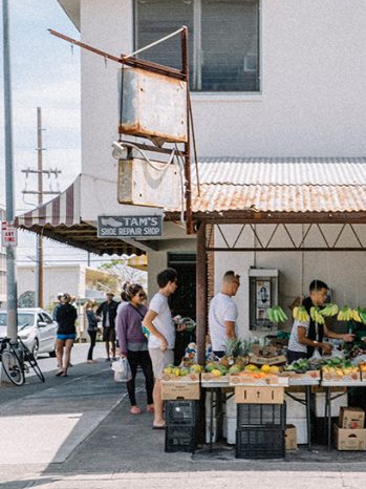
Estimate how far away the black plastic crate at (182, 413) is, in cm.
1130.5
